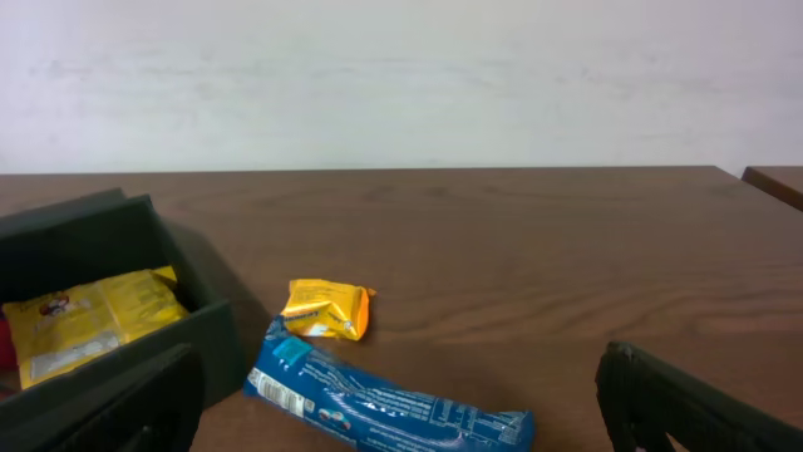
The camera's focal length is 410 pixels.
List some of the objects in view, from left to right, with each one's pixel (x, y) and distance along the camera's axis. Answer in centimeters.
- yellow snack packet: [54, 334]; 26.1 cm
- dark green box: [55, 247]; 32.3 cm
- yellow snack packet: [314, 306]; 30.5 cm
- blue snack package: [364, 411]; 22.5 cm

